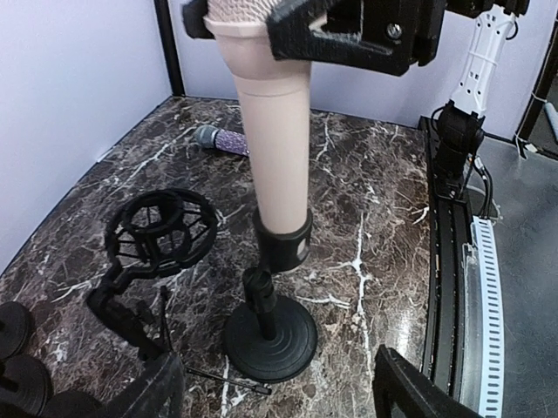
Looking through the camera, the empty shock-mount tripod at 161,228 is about 0.214 metres away.
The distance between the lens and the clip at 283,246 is 0.203 metres.
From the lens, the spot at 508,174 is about 0.523 metres away.
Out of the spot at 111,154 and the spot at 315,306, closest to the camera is the spot at 315,306.
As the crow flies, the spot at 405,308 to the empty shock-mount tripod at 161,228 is 0.319 metres.
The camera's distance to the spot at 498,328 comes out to 0.312 metres.
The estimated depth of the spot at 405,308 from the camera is 0.356 metres.
